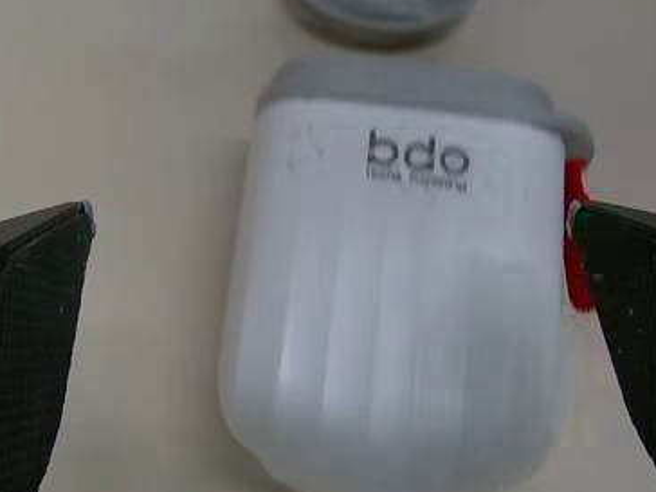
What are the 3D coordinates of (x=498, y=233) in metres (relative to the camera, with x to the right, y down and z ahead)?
(0.031, -0.003, 0.131)

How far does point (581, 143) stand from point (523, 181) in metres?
0.023

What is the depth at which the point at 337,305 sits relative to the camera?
0.124m

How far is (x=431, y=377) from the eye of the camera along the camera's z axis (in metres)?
0.123

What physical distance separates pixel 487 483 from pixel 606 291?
0.134 ft

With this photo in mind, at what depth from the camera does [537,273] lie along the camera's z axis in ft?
0.428

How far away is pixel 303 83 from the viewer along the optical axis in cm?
13.9

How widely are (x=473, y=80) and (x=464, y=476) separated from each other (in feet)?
0.246

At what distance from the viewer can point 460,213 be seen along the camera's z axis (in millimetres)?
131

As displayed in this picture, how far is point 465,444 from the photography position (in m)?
0.120

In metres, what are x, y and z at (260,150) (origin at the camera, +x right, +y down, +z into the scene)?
(-0.013, -0.019, 0.138)

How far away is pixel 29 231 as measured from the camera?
0.082m

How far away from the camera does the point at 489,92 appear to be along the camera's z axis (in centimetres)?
14.1

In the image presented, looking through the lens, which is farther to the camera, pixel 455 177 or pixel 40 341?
pixel 455 177

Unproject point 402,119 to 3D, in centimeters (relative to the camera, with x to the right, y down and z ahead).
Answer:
(1.4, -2.4, 13.6)

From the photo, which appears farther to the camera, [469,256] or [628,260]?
[469,256]

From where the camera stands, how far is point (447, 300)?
0.417ft

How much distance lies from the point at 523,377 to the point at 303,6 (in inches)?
4.42

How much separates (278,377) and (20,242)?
5.5cm

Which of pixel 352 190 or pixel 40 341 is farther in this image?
pixel 352 190

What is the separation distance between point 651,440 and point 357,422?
0.157 ft
